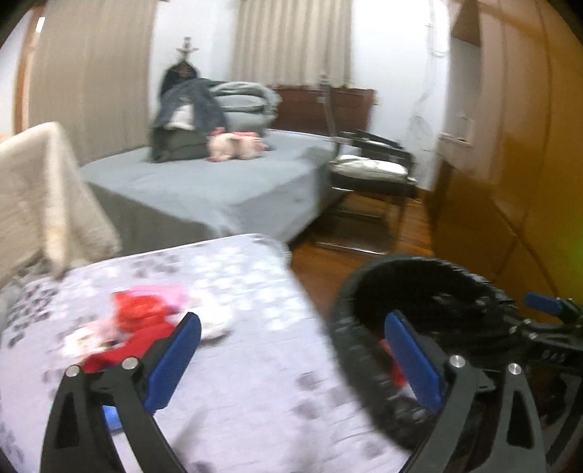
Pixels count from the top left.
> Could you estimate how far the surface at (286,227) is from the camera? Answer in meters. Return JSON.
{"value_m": 1.06}
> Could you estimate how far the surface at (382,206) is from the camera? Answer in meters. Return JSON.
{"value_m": 1.98}
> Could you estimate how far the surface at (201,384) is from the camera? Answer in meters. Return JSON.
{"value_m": 0.20}
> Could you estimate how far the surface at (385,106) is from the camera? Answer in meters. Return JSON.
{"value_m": 1.97}
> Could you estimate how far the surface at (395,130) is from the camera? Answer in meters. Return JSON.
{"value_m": 2.03}
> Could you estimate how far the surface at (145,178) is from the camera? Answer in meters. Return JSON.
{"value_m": 0.92}
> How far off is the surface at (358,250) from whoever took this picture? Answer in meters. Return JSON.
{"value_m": 1.30}
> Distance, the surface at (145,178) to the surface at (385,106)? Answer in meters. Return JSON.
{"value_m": 2.20}
